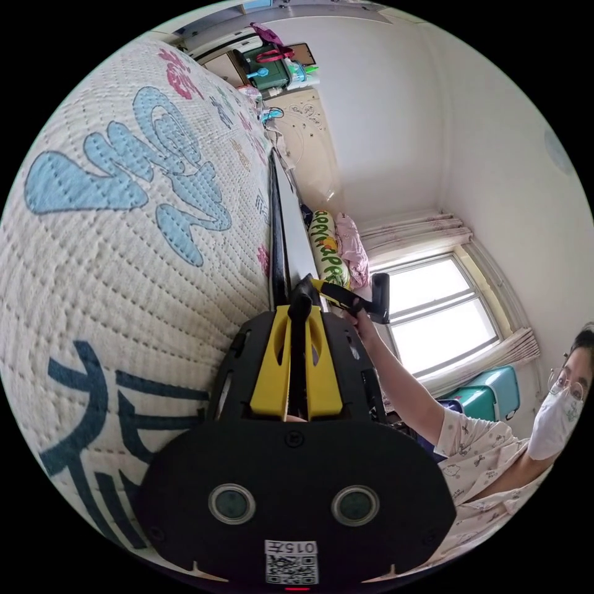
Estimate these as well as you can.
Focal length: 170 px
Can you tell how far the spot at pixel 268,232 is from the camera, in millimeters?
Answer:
278 mm
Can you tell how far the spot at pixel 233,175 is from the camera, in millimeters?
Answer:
185 mm
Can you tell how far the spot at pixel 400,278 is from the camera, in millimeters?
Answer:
2228 mm
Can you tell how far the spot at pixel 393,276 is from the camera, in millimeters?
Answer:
2259 mm
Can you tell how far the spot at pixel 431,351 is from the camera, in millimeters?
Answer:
1654 mm
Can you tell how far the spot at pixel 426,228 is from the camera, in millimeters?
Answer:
2027 mm
